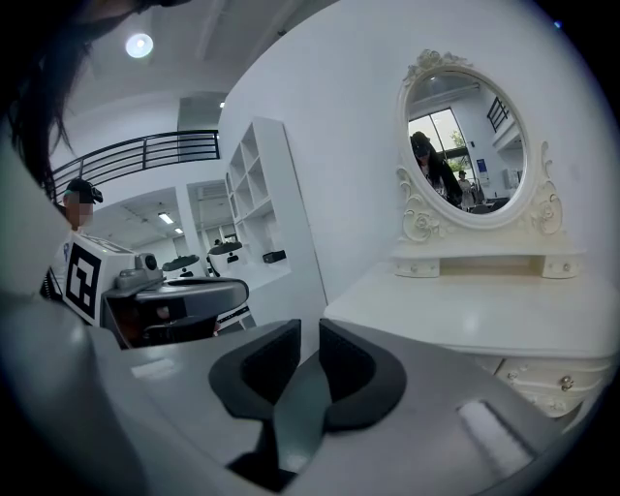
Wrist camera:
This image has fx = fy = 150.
### What's the z-distance of the spot at pixel (377, 319) from the camera?
35 cm, roughly.

### Distance of the spot at pixel (239, 226) from the lens?
154 cm from the camera.

### Which is nearer in depth, the spot at pixel (185, 187) or the spot at pixel (347, 241)?
Should be the spot at pixel (347, 241).

